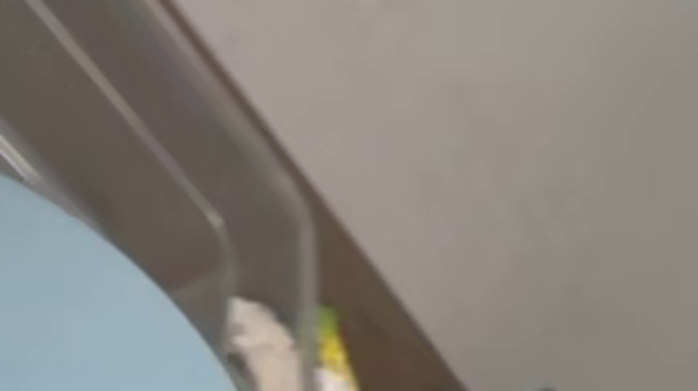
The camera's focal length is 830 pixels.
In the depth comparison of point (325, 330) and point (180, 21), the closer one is point (325, 330).
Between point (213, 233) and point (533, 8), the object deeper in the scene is point (533, 8).
